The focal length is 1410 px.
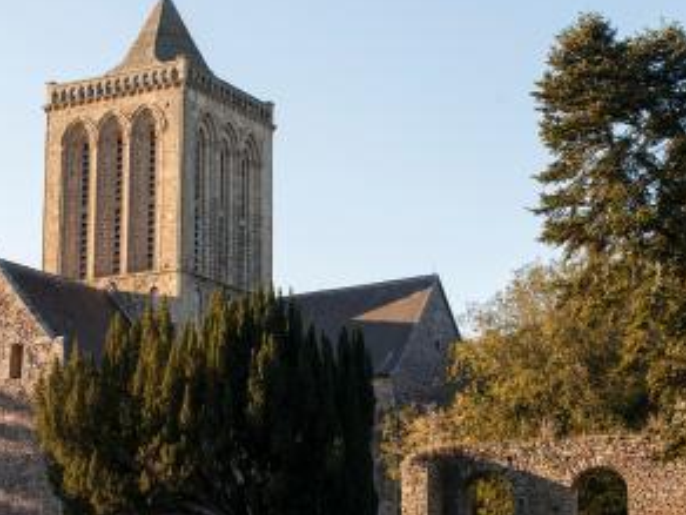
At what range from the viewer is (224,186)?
50.5 metres

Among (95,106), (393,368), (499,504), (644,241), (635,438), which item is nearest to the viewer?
(644,241)

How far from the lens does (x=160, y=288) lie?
46.9 meters

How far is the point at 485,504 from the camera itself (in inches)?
1243

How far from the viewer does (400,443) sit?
35100mm

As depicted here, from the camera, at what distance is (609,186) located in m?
20.1

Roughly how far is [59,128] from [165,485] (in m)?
31.7

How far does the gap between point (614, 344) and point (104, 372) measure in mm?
13589

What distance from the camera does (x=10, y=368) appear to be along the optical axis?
115ft

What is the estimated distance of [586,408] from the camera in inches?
1257

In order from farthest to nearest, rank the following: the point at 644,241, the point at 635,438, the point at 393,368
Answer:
the point at 393,368
the point at 635,438
the point at 644,241

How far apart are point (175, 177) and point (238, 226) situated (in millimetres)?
3911

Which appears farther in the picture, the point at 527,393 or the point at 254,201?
the point at 254,201

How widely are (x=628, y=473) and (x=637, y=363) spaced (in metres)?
4.62

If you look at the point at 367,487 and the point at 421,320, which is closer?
the point at 367,487

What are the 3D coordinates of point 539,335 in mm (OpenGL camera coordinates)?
(4700, -1858, -33472)

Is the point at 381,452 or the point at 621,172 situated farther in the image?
the point at 381,452

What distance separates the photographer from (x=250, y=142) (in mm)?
52443

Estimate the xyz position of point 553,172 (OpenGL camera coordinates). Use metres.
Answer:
(3.14, 1.27, -20.90)

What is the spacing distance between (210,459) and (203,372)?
146cm

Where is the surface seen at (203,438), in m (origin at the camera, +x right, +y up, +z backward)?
(-2.10, -2.73, -21.34)

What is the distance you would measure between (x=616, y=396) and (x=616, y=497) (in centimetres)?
319

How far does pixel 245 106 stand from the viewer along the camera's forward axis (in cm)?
5246
